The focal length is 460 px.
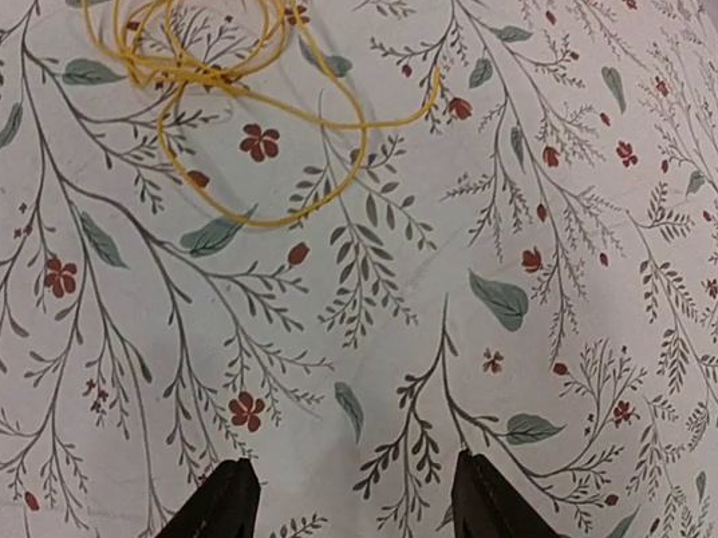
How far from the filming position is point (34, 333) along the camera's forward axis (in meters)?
0.143

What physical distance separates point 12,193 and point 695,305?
0.358m

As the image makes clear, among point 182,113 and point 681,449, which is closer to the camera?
point 182,113

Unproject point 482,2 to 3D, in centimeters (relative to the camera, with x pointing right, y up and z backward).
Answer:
(7.0, 14.6, -21.6)

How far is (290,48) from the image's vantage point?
7.25 inches

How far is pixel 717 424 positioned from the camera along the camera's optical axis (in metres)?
0.221

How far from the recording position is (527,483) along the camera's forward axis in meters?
0.183

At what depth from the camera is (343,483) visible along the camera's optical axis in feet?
0.540

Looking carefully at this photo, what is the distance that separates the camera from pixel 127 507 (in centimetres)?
14.3

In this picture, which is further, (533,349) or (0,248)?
(533,349)

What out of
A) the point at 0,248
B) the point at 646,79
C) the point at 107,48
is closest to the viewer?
the point at 0,248

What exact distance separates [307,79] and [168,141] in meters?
0.065

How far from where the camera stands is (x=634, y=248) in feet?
0.710

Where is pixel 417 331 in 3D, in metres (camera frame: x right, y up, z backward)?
(0.023, -0.025, -0.180)

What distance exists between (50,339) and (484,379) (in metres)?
0.175

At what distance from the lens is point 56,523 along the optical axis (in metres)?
0.134

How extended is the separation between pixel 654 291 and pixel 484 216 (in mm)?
116

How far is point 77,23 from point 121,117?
0.060 m

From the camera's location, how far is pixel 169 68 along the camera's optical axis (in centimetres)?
16.8

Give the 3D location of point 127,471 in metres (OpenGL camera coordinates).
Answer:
(-0.086, -0.078, -0.146)

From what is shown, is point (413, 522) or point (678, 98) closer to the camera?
point (413, 522)

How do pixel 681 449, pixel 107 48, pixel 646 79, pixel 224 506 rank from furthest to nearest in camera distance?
pixel 646 79
pixel 681 449
pixel 107 48
pixel 224 506

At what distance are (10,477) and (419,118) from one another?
232 mm
